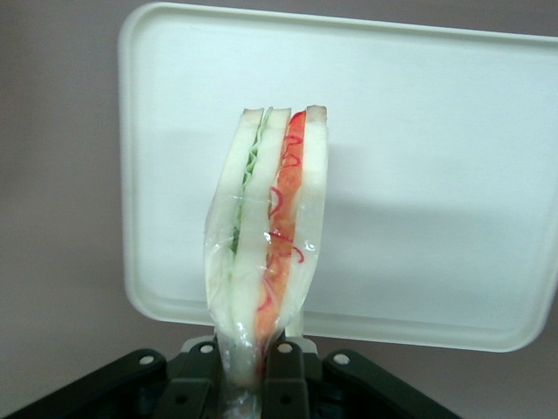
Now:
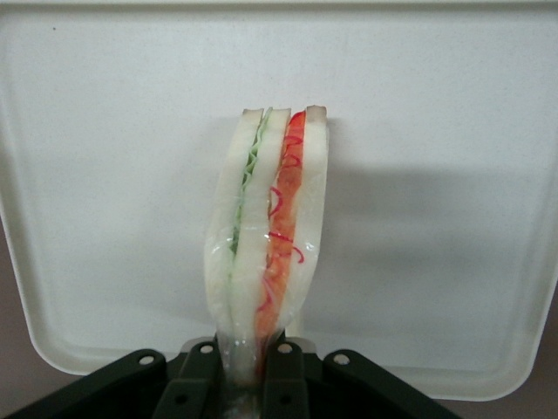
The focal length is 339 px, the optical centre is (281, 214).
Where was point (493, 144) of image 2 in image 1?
[521, 144]
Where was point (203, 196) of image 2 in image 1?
hidden
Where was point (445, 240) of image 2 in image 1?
[479, 217]
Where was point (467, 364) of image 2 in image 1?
[488, 322]
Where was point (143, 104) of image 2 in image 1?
[255, 92]
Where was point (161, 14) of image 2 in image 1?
[281, 24]
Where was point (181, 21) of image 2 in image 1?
[296, 31]
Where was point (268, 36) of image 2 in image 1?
[361, 49]
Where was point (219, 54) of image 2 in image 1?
[322, 59]
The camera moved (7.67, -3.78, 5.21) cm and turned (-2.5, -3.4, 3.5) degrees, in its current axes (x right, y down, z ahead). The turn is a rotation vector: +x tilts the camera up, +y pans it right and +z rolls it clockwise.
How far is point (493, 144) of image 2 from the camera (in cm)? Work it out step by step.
In image 1: (521, 144)
Lens distortion: small
With the camera's turn undone = (521, 144) rotated by (2.5, 3.4, -3.5) degrees = (550, 109)
Shift in x = 550 - 493 = 57 px
Pixels from centre = 550 - 281 = 269 px
Depth = (focal length × move right - pixels from centre × move ahead) / shift = (339 × 7.67 - 269 × 5.21) / 57 = (2600.13 - 1401.49) / 57 = 1198.64 / 57 = 21.0 cm
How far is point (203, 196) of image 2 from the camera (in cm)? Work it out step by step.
In image 1: hidden, so can't triangulate
Depth ≈ 22.9 cm
